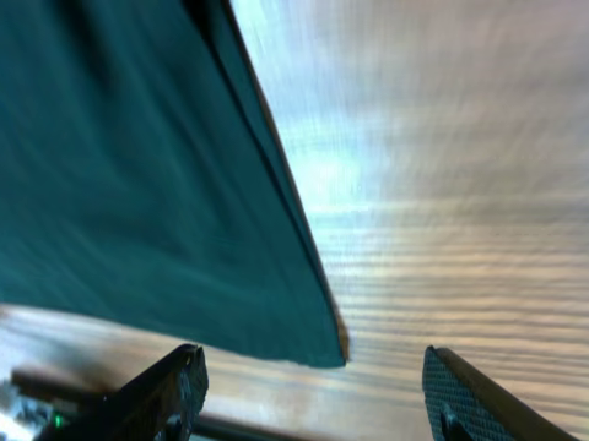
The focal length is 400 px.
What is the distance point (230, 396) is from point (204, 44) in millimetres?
270

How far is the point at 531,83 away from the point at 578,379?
13.0cm

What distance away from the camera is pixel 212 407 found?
345 millimetres

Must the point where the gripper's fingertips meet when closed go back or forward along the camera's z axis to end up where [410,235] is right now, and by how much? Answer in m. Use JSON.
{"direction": "forward", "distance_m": 0.046}

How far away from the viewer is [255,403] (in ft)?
0.99

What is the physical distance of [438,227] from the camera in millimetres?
134

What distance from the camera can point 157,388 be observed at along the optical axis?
0.232 ft

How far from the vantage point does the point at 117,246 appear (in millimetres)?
221

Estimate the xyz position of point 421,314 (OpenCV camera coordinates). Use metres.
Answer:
(0.054, 0.040, 0.166)

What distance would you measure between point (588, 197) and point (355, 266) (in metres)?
0.08

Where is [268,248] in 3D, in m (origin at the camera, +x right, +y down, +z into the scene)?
(-0.011, 0.012, 0.173)

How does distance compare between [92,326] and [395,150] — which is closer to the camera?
[395,150]

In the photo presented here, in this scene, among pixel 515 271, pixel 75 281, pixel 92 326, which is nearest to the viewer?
pixel 515 271

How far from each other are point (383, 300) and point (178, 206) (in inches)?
3.86

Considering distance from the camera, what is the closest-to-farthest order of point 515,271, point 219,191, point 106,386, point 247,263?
1. point 515,271
2. point 219,191
3. point 247,263
4. point 106,386

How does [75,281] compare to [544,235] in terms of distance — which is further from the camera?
[75,281]

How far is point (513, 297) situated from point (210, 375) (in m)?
0.23

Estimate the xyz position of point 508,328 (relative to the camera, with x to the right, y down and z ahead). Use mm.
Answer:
(85, 43, 153)

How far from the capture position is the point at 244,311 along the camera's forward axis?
8.49 inches

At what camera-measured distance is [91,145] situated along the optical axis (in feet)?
0.56

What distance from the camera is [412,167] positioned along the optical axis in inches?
4.83

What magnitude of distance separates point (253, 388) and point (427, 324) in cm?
16.2

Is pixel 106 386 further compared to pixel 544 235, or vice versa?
pixel 106 386

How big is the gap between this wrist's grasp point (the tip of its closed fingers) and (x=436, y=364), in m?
0.03

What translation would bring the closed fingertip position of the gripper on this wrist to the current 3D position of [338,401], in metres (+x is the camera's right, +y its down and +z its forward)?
(0.023, 0.079, 0.154)

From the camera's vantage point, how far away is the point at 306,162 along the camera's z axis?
0.449 ft

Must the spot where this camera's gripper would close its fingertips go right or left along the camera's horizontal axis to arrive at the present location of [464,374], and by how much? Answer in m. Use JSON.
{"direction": "right", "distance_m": 0.028}
